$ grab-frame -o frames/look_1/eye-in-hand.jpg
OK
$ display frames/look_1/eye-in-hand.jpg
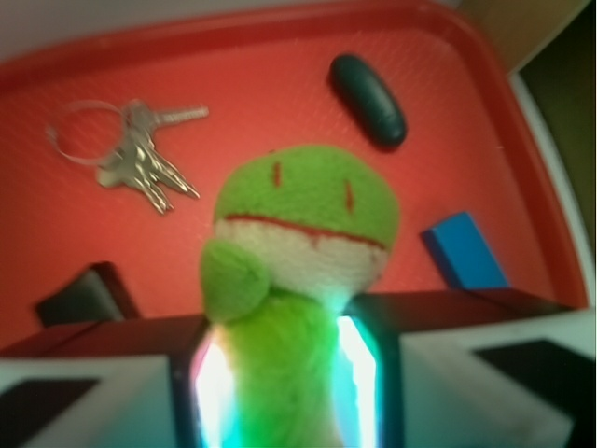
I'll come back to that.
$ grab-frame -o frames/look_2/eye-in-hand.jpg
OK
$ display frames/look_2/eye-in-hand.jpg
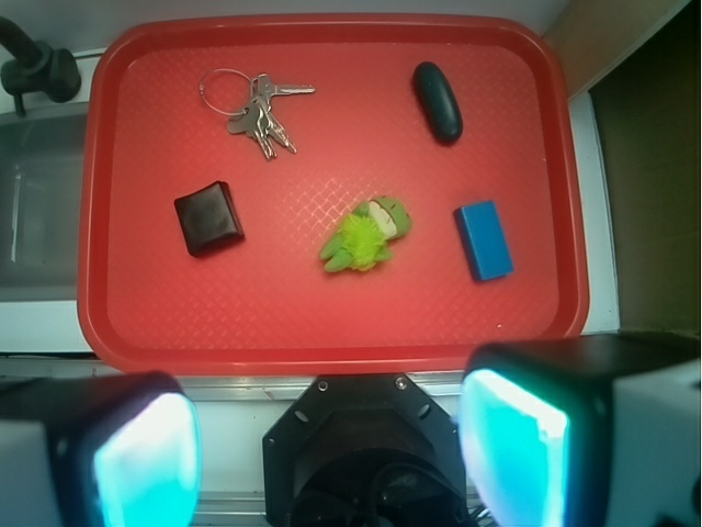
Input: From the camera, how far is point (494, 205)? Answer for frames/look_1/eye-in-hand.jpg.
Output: It's about 20.9 centimetres away.
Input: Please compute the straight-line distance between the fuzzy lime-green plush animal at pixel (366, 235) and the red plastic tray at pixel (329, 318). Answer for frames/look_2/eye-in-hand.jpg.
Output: About 7.3 centimetres, straight-line.
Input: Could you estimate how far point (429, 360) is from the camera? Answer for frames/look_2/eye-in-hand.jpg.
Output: 27.0 centimetres.
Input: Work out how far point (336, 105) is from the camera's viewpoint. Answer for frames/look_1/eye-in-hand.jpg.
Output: I'd estimate 21.1 centimetres.
